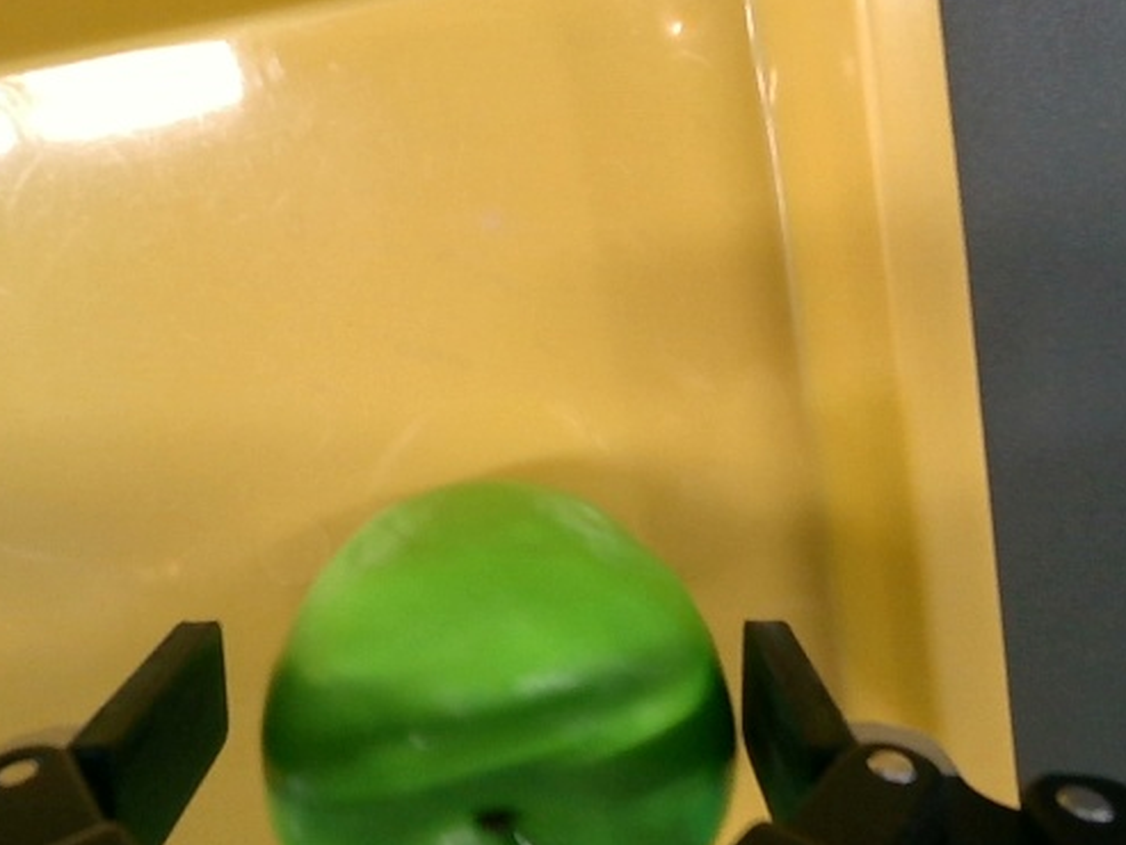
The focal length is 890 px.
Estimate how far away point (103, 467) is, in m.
0.189
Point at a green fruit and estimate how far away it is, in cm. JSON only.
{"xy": [496, 709], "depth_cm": 12.4}
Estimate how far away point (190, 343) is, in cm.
18.5
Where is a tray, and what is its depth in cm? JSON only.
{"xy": [282, 172], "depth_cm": 17.9}
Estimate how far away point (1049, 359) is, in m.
0.193
